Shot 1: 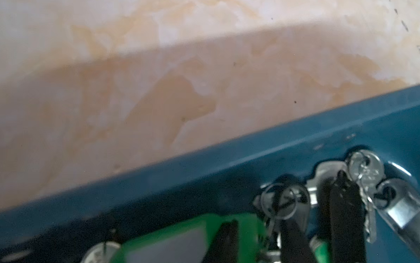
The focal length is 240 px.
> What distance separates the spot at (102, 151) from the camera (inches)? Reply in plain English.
4.8 inches, roughly.
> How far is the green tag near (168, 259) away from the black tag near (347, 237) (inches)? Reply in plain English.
I get 3.2 inches.
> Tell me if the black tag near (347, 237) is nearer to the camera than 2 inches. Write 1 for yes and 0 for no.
0
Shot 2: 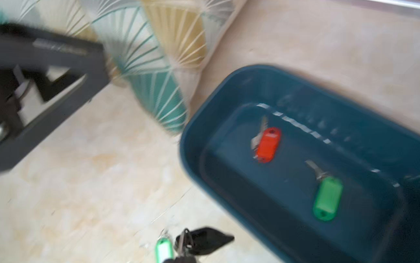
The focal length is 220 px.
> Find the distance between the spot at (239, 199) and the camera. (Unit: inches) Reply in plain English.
The depth is 11.2 inches.
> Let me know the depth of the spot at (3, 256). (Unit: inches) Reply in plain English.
Looks like 11.0 inches.
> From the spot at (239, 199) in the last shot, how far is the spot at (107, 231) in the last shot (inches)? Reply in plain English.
It comes to 7.4 inches.
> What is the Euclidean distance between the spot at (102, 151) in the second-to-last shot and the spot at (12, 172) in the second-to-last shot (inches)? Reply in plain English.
About 1.3 inches.
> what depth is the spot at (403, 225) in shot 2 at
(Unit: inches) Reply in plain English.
I'd estimate 9.7 inches.
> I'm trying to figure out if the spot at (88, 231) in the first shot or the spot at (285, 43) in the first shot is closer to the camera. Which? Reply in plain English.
The spot at (88, 231) in the first shot is closest.
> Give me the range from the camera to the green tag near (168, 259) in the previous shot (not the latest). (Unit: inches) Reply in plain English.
That's 4.3 inches.
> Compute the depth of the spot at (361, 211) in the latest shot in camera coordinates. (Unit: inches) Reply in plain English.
Somewhere near 10.4 inches.
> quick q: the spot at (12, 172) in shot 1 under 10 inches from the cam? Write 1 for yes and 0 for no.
1
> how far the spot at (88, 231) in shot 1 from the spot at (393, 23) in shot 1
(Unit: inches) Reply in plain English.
They're about 8.0 inches apart.
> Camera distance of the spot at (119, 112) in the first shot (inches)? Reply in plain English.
It's about 4.9 inches away.
